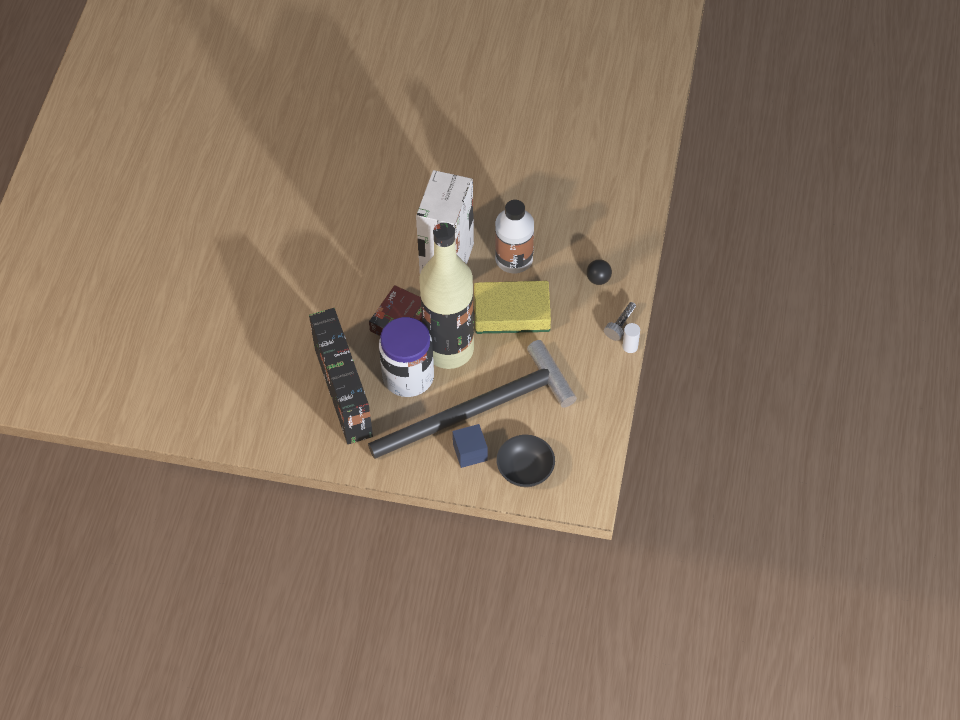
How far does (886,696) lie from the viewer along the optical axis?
3.17m

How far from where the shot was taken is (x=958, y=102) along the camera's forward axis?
12.842ft

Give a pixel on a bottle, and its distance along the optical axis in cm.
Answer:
(448, 301), 243.9 cm

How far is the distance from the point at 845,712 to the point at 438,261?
1313 mm

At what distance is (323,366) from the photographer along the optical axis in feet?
8.34

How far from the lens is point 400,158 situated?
2.81 meters

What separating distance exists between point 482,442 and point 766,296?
4.364ft

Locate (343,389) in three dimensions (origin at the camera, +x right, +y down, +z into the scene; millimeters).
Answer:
(-196, 42, 2465)

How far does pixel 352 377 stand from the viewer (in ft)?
8.12

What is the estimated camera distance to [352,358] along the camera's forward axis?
249.3 centimetres

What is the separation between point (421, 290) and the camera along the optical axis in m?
2.46

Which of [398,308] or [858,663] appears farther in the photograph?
[858,663]

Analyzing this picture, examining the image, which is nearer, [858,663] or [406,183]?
[406,183]

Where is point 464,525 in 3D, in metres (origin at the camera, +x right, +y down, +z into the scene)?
(-0.030, 0.324, 3.364)

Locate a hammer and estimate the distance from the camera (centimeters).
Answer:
(483,402), 253.6 centimeters

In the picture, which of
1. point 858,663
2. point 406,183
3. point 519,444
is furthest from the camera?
point 858,663

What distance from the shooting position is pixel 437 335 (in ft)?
8.27

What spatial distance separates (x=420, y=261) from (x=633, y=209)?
36.6cm

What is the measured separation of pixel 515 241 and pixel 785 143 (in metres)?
1.43
